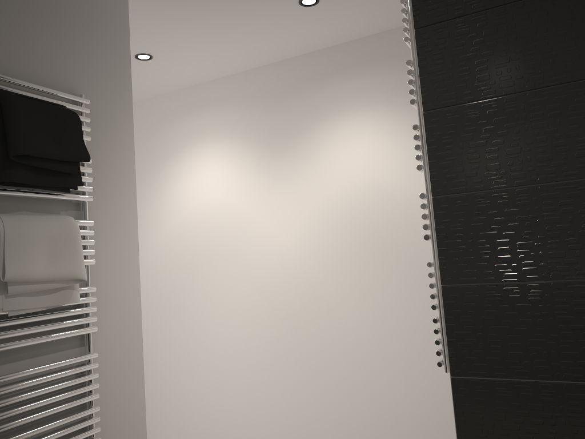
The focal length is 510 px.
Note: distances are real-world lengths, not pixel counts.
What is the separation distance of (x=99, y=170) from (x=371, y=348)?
71.7 inches

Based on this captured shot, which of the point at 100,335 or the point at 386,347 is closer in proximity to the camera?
the point at 100,335

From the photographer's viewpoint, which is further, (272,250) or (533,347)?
(272,250)

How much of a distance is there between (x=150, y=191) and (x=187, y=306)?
0.90m

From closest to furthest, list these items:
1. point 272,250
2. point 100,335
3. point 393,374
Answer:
point 100,335, point 393,374, point 272,250

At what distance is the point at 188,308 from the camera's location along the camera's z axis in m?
3.56

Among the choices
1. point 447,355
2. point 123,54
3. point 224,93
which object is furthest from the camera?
point 224,93

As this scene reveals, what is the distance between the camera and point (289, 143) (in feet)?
10.7

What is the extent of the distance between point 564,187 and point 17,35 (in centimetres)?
179

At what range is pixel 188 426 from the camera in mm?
3503

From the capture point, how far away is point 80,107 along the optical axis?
1832 millimetres

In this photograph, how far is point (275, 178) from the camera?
129 inches

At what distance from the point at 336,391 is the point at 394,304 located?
2.11ft

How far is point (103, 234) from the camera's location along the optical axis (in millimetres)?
1911

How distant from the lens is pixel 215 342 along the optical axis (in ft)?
11.3

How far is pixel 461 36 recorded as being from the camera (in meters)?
1.60

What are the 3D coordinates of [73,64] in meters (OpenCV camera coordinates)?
(-0.81, -0.51, 1.88)

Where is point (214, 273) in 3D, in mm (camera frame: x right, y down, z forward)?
(-535, 484, 3471)

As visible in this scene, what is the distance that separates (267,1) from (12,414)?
2064 millimetres

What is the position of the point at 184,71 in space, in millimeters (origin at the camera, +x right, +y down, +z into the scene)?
(-722, -877, 3375)

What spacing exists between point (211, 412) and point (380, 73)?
246 centimetres

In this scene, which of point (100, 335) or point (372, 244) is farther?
point (372, 244)

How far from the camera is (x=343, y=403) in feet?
9.76
